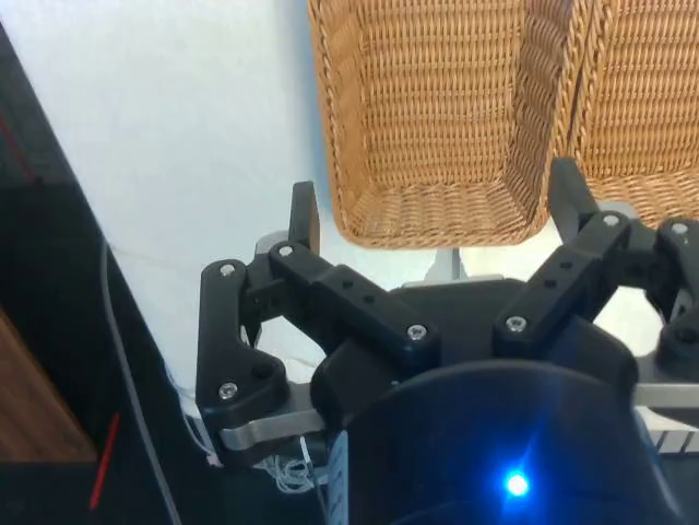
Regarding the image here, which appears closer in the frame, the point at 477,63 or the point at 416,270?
the point at 477,63

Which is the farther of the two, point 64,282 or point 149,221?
point 64,282

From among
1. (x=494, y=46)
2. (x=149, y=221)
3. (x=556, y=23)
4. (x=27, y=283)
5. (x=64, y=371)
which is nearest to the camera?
(x=556, y=23)

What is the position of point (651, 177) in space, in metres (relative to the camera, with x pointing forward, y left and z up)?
(0.625, -0.280, 0.090)

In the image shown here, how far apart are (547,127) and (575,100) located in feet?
0.105

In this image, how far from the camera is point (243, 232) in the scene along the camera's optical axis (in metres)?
0.717

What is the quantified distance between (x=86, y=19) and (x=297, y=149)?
8.13 inches

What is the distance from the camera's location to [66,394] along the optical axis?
1.086 metres

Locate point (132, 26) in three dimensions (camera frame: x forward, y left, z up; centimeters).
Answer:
(55.0, 18.0, 20.3)

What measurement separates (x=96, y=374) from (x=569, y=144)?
2.693 ft

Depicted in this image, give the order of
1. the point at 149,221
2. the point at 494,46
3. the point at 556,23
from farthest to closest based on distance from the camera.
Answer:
the point at 149,221
the point at 494,46
the point at 556,23

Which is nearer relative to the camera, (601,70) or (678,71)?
(601,70)

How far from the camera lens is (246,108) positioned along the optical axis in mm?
604

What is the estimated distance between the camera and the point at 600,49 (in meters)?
0.490

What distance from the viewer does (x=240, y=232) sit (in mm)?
718

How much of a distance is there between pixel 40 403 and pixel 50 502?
23.1 centimetres

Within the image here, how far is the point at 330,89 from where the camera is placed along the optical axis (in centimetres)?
51.9

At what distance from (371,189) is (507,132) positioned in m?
0.137

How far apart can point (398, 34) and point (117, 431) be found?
943 millimetres

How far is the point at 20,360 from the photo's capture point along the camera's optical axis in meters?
0.958

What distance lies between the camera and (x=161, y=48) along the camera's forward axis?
0.564 m

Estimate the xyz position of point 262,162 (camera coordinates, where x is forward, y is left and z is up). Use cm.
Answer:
(64.8, 8.7, 10.9)

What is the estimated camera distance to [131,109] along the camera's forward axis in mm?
608
